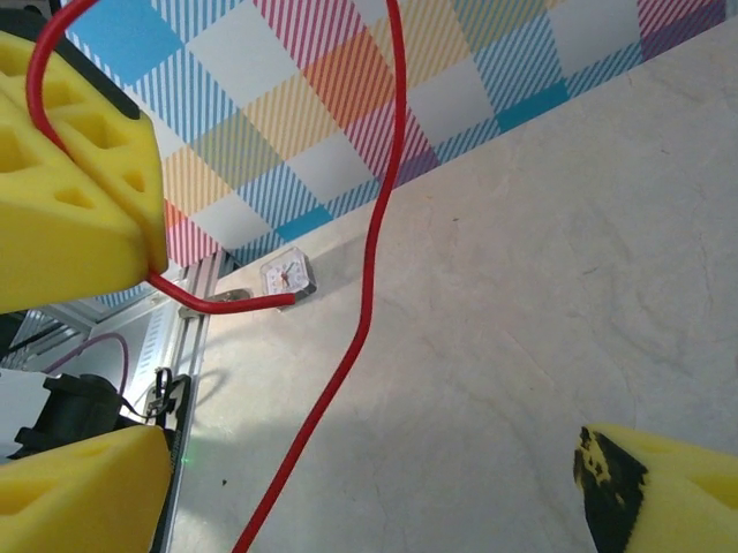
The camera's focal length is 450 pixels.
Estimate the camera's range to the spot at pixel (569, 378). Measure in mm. 332 millimeters
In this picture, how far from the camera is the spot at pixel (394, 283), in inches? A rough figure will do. 19 inches
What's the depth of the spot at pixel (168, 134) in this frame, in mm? 551 millimeters
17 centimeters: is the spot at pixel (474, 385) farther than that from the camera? Yep
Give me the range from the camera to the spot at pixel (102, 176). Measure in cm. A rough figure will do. 9 centimeters
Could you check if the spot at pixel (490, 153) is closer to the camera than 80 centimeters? Yep
